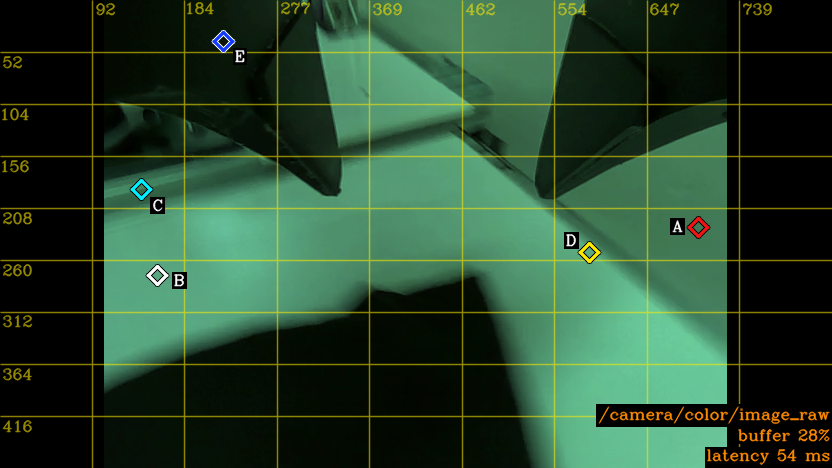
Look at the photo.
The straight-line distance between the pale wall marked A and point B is thirty-two centimetres.
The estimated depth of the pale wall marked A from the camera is twenty-six centimetres.
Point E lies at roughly six centimetres from the camera.
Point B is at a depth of twenty-three centimetres.
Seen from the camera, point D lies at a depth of twenty-five centimetres.
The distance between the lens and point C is twenty-nine centimetres.
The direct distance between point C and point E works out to twenty-seven centimetres.
